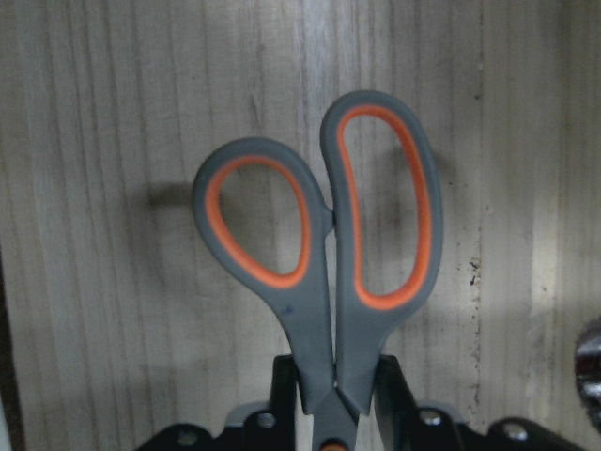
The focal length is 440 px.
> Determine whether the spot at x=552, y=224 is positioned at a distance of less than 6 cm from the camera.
No
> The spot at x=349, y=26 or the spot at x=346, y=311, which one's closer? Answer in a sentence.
Of the spot at x=349, y=26 and the spot at x=346, y=311, the one nearer the lens is the spot at x=346, y=311.
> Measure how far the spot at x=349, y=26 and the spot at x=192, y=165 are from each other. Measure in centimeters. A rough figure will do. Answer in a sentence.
The distance from the spot at x=349, y=26 to the spot at x=192, y=165 is 8 cm.
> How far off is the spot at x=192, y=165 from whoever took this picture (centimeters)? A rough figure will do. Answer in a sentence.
The distance from the camera to the spot at x=192, y=165 is 18 cm.
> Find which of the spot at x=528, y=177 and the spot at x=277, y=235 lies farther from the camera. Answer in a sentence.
Seen from the camera, of the spot at x=528, y=177 and the spot at x=277, y=235 the further one is the spot at x=277, y=235.
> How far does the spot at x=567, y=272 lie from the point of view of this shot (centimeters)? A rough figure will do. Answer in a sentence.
The spot at x=567, y=272 lies at roughly 14 cm from the camera.
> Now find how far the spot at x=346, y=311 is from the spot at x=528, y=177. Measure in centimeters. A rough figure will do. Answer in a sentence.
The spot at x=528, y=177 and the spot at x=346, y=311 are 8 cm apart.
